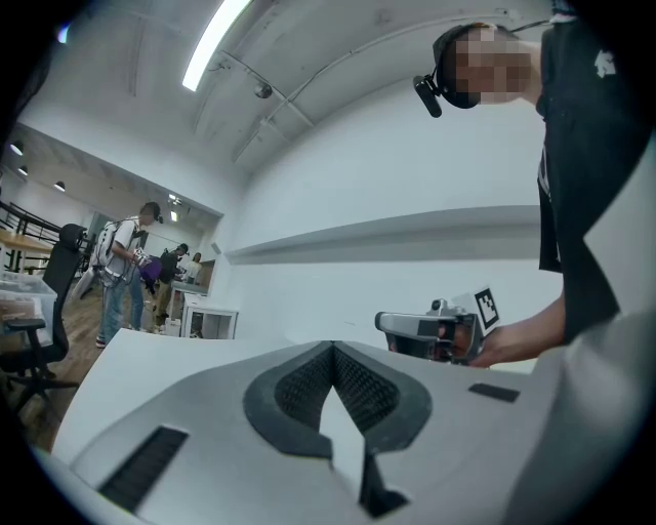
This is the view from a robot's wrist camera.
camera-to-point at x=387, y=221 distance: 68 centimeters.
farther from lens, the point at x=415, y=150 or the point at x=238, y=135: The point at x=238, y=135.
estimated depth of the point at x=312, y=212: 101 centimeters.
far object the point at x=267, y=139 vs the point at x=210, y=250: The point at x=210, y=250.
